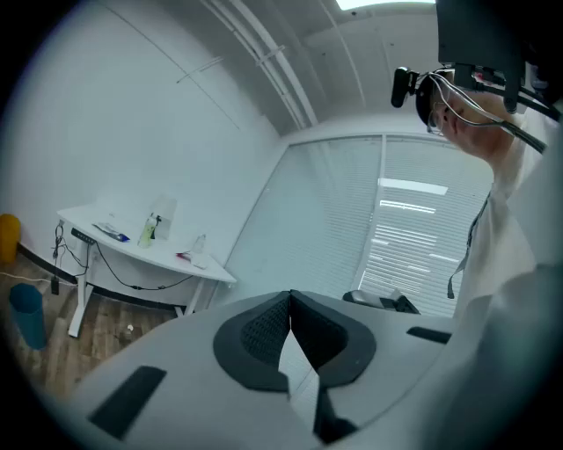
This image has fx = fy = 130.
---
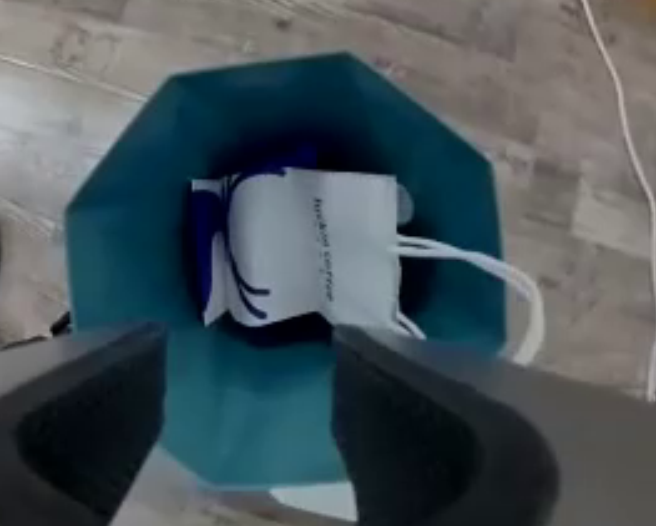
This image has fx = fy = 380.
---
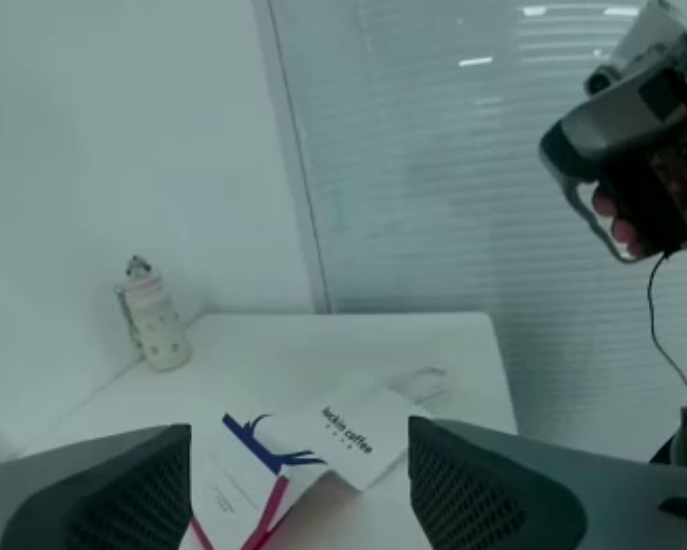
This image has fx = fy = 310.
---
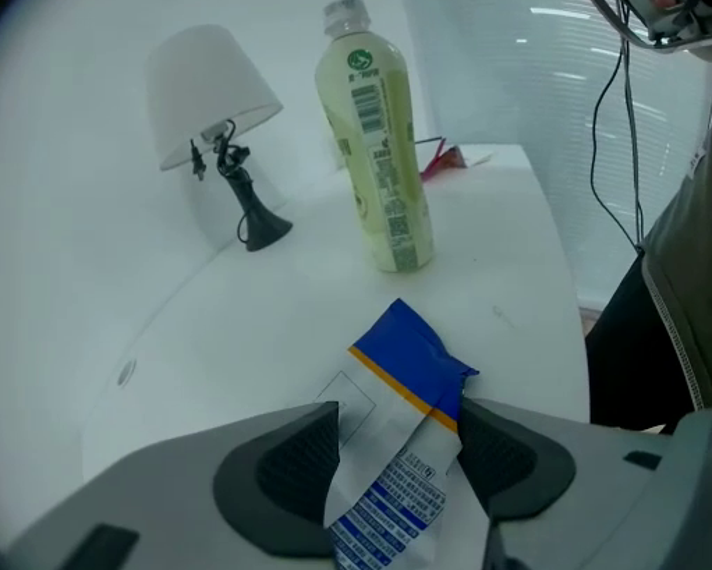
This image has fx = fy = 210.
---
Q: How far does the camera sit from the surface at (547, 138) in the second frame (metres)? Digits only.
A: 0.50
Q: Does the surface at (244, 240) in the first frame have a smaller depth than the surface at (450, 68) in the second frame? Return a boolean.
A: false
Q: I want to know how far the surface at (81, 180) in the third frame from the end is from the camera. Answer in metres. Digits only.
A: 0.43
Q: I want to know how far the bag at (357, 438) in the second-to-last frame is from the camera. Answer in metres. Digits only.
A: 0.31
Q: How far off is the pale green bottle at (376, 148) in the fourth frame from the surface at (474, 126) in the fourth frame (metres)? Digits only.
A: 0.79
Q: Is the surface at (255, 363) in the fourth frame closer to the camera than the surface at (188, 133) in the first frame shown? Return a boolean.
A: true
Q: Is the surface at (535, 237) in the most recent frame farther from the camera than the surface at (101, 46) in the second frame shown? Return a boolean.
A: false
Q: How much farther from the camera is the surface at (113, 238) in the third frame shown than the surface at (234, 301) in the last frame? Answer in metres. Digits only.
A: 0.19
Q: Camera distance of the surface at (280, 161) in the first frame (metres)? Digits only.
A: 1.65
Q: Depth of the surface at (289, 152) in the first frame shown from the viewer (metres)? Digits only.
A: 1.64
